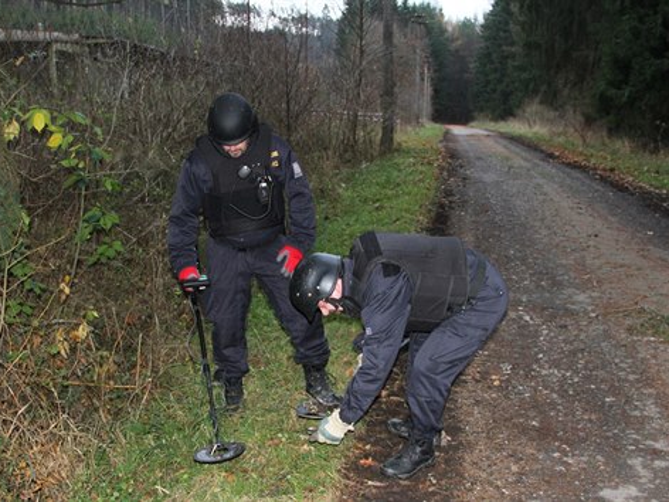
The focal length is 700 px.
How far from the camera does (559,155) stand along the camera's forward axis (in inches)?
857

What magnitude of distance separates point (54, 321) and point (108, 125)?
237cm

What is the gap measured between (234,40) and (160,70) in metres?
3.01

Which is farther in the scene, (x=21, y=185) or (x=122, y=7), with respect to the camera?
(x=122, y=7)

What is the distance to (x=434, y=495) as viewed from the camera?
13.2ft

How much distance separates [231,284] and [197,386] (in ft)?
2.94

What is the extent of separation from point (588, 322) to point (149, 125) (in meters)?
4.63

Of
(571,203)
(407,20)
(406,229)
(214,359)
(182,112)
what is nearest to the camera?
(214,359)

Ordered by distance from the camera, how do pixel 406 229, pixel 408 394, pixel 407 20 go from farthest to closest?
pixel 407 20 > pixel 406 229 > pixel 408 394

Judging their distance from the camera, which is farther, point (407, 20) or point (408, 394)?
point (407, 20)

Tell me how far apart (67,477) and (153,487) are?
1.64 feet

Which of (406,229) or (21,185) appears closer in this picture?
(21,185)

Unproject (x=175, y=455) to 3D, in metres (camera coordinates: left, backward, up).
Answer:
(0.99, -4.34, -1.27)

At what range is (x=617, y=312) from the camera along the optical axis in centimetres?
703

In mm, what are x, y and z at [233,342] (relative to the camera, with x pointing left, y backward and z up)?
(713, -4946, -643)

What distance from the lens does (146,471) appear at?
13.7 ft

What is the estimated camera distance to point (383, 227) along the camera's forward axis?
1026 centimetres

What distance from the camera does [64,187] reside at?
4.73 meters

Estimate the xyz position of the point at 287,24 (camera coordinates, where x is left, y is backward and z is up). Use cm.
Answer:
(82, -1213, 390)

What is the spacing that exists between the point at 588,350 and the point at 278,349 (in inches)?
105

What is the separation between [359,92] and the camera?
16715mm

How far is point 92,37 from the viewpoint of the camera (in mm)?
6877

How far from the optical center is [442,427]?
182 inches
